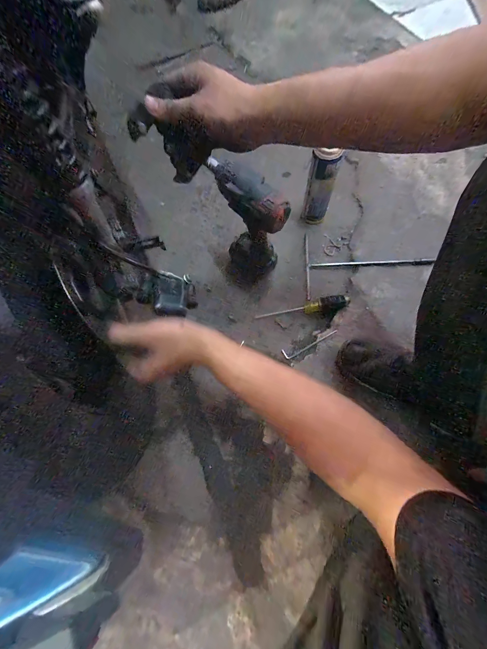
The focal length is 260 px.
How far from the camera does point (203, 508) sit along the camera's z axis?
1.616ft

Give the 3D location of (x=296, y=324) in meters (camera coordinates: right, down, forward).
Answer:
(0.126, -0.002, 0.610)

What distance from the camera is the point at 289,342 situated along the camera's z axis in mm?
600

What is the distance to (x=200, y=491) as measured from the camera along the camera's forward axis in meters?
0.503

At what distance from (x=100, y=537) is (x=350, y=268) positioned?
747mm

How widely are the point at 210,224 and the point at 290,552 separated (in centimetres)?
76.8

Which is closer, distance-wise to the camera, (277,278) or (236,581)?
(236,581)

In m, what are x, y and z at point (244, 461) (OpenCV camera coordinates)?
(0.002, 0.274, 0.517)

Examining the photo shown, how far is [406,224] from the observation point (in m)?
0.660

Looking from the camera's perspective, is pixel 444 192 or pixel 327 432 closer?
pixel 327 432

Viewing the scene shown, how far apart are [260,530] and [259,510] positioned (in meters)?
0.031

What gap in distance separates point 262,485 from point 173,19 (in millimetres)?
1626

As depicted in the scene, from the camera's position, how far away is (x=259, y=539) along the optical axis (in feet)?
1.539

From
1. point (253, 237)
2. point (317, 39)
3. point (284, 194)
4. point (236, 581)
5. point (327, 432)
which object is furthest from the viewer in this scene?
point (317, 39)

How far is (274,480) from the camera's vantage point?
0.493 meters

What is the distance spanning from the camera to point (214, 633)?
0.416 meters

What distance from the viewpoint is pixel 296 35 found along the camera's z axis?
90.7 cm

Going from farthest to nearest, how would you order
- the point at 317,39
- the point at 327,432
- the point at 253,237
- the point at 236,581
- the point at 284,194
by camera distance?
the point at 317,39 > the point at 284,194 > the point at 253,237 > the point at 236,581 > the point at 327,432

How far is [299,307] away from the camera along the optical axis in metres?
0.613

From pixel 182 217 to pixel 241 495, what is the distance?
2.286 feet

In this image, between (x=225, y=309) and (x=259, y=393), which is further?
(x=225, y=309)

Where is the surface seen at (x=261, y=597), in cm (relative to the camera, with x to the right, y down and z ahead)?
(3.0, 46.3, 43.7)

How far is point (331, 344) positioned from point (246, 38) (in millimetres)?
1234
